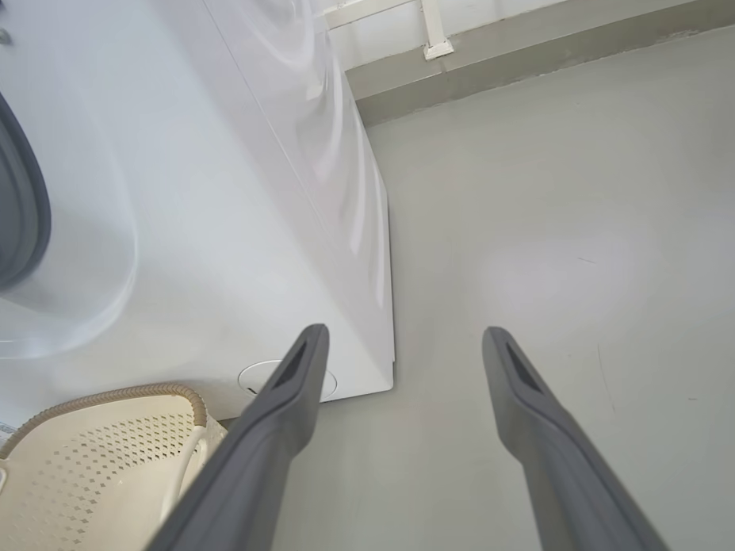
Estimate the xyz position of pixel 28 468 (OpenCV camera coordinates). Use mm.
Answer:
(-386, 219, 448)

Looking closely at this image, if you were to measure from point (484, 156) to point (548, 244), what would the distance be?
0.274 meters

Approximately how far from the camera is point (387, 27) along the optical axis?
2.968 ft

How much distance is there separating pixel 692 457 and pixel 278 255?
383 mm

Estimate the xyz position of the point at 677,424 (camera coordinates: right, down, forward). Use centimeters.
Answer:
(28.0, 13.5, 32.6)

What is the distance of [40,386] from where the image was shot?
0.433 meters

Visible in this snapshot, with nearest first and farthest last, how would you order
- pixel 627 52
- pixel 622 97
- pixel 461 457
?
1. pixel 461 457
2. pixel 622 97
3. pixel 627 52

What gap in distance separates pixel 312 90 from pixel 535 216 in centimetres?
37.2

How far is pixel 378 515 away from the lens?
37.5 centimetres

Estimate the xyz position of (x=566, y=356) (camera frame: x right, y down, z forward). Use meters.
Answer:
(0.218, 0.088, 0.409)

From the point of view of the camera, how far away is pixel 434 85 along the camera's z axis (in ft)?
2.859

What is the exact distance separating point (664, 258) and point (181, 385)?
0.564m

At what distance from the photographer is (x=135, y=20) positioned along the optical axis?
182 mm

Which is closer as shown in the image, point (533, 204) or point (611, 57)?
point (533, 204)

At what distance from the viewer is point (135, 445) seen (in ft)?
1.623

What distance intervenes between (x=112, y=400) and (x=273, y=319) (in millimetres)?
238

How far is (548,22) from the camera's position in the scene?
87.0cm

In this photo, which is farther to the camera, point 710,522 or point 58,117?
point 710,522

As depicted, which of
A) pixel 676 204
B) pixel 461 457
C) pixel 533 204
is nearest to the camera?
pixel 461 457

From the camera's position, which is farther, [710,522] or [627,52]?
[627,52]

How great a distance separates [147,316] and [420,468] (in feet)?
0.963

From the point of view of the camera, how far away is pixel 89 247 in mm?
308

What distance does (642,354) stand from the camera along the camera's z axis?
0.378 metres
